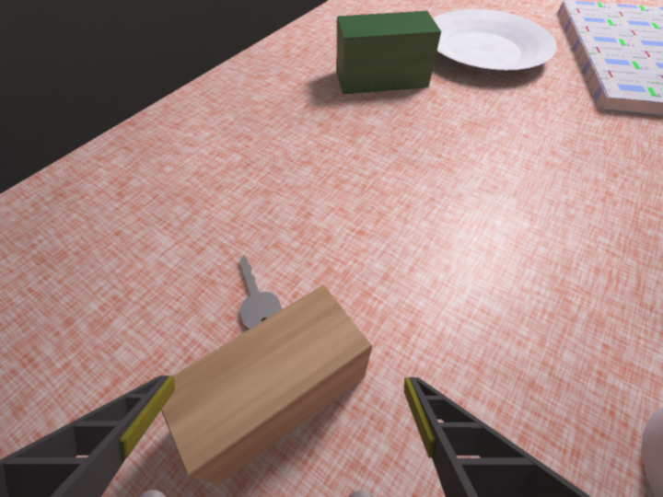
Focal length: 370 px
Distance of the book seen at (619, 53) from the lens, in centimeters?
39.4
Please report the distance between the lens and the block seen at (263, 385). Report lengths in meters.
0.157
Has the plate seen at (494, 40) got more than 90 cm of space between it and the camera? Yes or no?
No
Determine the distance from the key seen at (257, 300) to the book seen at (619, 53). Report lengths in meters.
0.461
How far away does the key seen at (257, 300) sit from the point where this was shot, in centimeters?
23.2
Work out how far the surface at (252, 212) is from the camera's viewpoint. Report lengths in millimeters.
280
